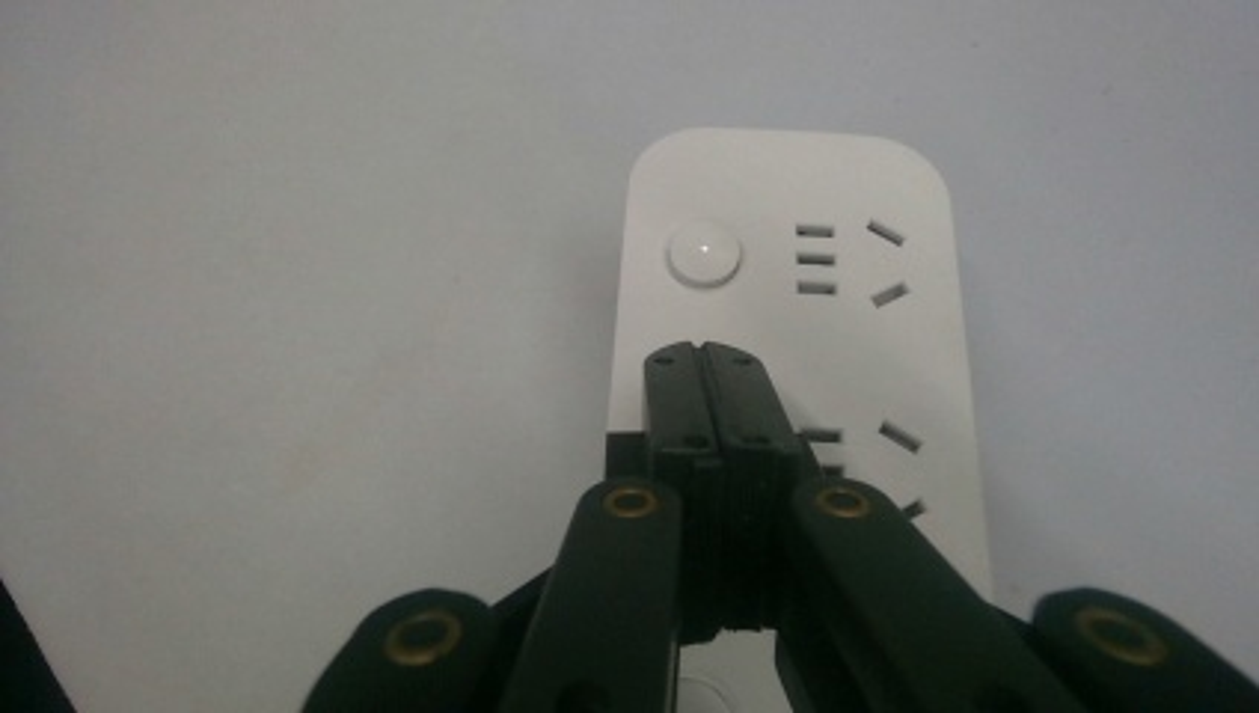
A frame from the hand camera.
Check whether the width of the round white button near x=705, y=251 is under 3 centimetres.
Yes.
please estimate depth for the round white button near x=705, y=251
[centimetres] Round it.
13 centimetres.
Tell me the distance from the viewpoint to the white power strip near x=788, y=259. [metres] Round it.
0.13 metres.
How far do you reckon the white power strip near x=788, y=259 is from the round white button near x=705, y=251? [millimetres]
17 millimetres.
